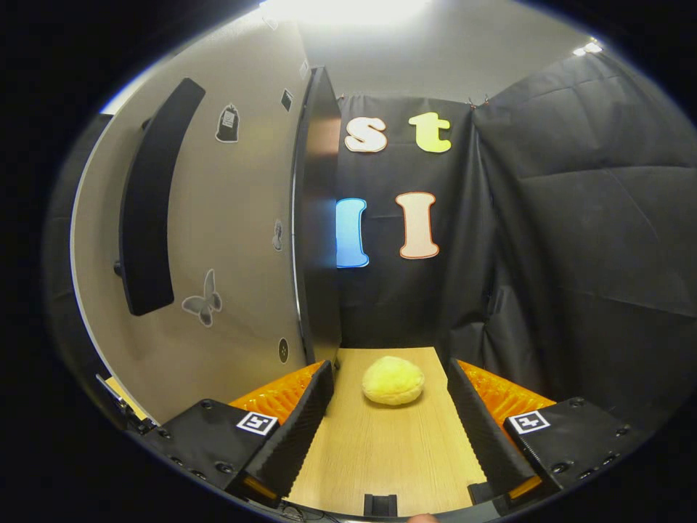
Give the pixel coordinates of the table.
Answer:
(390,449)

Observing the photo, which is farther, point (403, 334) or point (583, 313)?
point (403, 334)

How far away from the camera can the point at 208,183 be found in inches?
6.17

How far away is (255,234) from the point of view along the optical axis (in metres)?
0.253

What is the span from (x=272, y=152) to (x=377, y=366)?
55.8 centimetres

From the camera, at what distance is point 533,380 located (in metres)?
0.483

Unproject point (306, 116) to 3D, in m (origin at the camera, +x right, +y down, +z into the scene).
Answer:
(-0.090, -0.290, 0.334)

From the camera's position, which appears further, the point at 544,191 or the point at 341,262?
the point at 341,262

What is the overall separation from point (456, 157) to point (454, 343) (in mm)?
887

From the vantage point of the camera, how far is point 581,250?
0.345 metres

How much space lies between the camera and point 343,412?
45.9 cm

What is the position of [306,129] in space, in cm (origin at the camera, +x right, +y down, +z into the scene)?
(-8.3, -25.6, 33.9)

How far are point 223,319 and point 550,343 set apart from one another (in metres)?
0.778

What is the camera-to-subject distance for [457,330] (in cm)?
84.0

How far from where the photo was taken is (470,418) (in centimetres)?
7.6

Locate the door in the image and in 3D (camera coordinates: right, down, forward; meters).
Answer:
(214, 240), at (-0.118, -0.021, 0.177)

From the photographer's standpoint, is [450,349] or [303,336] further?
[450,349]

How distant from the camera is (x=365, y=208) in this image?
0.847 metres

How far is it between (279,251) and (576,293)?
66.8 centimetres
